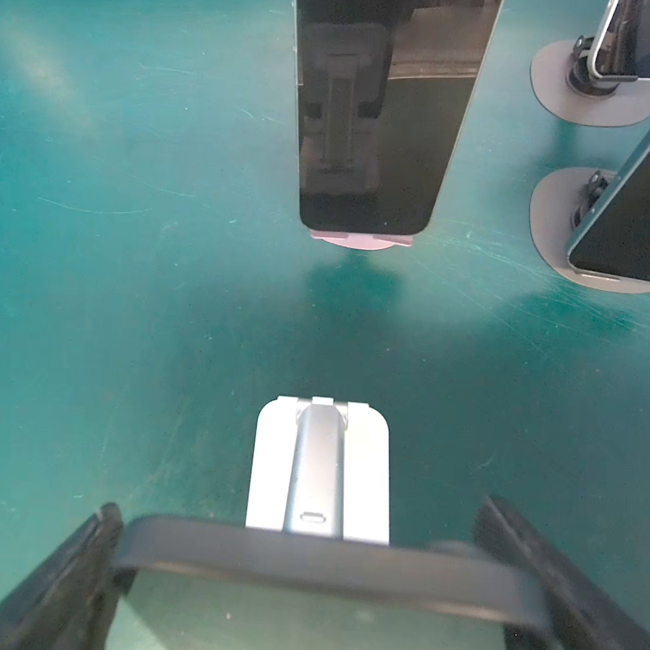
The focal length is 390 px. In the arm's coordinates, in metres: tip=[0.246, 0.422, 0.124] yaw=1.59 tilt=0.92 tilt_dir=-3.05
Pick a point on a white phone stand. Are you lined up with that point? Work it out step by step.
White phone stand: at (267, 460)
Where the gripper would land if lowered vertically: (288, 522)
Gap right in the image ~ -0.022 m
Gap up in the image ~ 0.021 m
Image right, in the arm's axes = (cos(yaw), sin(yaw)) = (cos(1.59), sin(1.59)) = (-0.019, 1.000)
Image up, in the arm's axes = (-sin(yaw), cos(yaw)) = (-1.000, -0.019)
Move = gap right * image right + gap up * image up = -0.022 * (-0.019, 1.000) + 0.021 * (-1.000, -0.019) = (-0.021, -0.022) m
Goal = tip + move = (0.246, 0.422) + (-0.021, -0.022) = (0.225, 0.400) m
Length of the move = sqrt((-0.021)**2 + (-0.022)**2) = 0.030 m
Lined up (within 0.02 m)? 0.030 >= 0.02, so no
